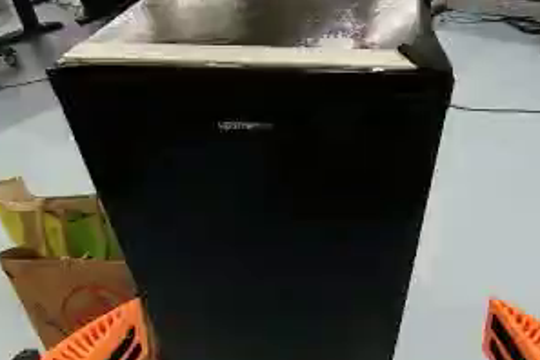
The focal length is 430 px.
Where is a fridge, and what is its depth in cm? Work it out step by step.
Pixel: (257, 237)
Opposite edges: (100, 199), (428, 199)
Size in pixels = 428 − 100 = 328 px
Physical size ≈ 44.0 cm
Distance from the camera = focal length × physical size ÷ size in pixels = 430 × 44.0 ÷ 328 = 57.7 cm
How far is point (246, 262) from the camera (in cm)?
65.5
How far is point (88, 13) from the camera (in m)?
3.363
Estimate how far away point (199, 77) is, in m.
0.481
